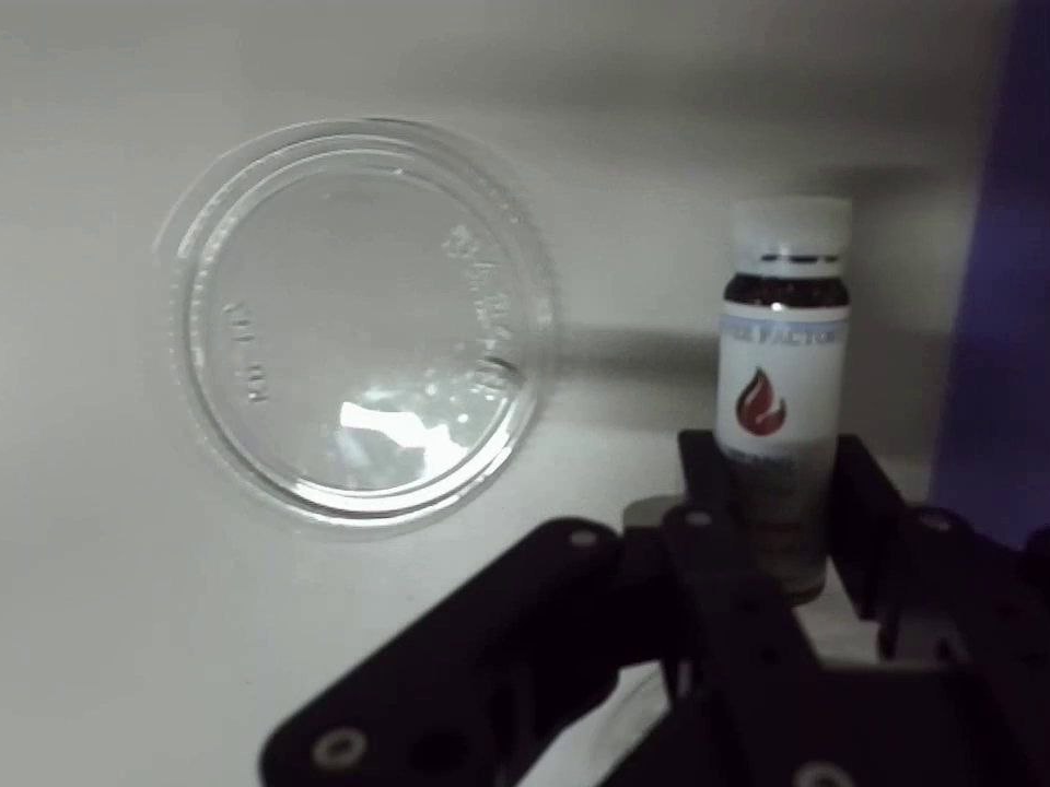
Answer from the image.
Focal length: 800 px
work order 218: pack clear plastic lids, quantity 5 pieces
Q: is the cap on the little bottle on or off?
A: it's on
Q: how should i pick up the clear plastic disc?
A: lift it gently by the rim so the thin plastic doesn't bend or crack.
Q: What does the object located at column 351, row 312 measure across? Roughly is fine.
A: 12 centimeters
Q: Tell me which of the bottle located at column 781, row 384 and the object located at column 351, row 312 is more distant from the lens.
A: the object located at column 351, row 312
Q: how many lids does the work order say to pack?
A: it says to pack 5 pieces.
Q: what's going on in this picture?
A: a black gripper is around a small labelled item on a pale surface, with a round clear plastic piece lying nearby.
